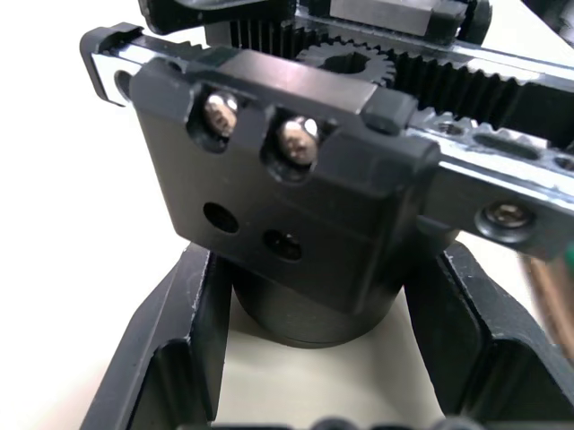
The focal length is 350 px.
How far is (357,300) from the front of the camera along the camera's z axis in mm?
52

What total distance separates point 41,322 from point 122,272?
2.2 cm

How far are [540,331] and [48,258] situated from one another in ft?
0.384

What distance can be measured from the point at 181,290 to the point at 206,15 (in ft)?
0.160

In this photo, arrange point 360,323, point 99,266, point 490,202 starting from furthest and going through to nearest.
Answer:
point 99,266
point 360,323
point 490,202

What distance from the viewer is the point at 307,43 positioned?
0.204 feet

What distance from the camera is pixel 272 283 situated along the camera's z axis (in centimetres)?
6.8

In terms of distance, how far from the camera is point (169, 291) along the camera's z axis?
2.56 inches

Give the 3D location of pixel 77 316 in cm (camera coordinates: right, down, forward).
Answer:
(-5.4, 2.6, 9.0)

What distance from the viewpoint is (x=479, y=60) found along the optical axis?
57 millimetres

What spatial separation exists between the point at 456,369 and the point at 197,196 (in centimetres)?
5.5

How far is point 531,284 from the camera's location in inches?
4.19

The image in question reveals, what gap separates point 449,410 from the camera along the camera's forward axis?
0.066 m

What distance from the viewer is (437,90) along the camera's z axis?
0.195 ft

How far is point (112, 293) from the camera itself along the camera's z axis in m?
0.094

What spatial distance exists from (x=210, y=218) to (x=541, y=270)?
10.3 cm

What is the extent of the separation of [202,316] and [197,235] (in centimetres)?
1.5

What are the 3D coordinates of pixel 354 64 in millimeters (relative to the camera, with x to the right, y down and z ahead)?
(11, -25, 59)

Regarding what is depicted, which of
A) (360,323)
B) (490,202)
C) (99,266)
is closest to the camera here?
(490,202)

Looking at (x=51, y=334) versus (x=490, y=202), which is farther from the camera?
(x=51, y=334)

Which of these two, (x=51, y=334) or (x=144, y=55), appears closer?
(x=144, y=55)

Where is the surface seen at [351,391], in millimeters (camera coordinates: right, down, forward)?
(15, 41, 81)

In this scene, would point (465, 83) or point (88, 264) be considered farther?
point (88, 264)
